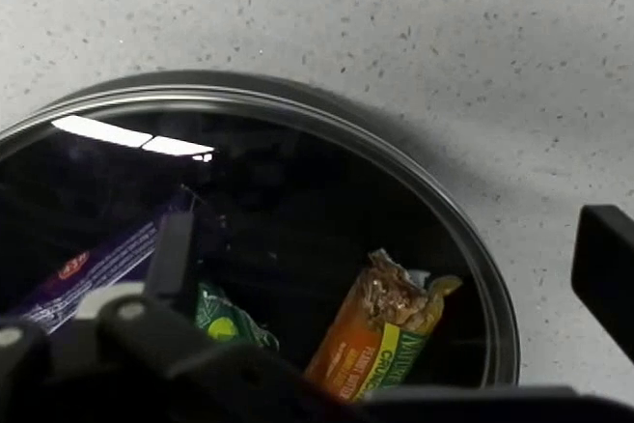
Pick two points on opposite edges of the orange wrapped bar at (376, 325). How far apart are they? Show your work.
True size ~ 4.1 cm
Edges: (342, 306), (420, 350)
Size in pixels = sqrt((420 - 342)**2 + (350 - 306)**2) = 90 px
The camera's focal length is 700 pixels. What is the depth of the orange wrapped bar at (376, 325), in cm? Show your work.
Distance from the camera = focal length * true size / size in pixels = 700 * 4.1 / 90 = 31.9 cm
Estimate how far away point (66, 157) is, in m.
0.31
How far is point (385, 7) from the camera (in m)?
0.30
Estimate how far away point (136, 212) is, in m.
0.32
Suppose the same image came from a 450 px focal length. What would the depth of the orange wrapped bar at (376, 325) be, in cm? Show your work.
Distance from the camera = focal length * true size / size in pixels = 450 * 4.1 / 90 = 20.5 cm
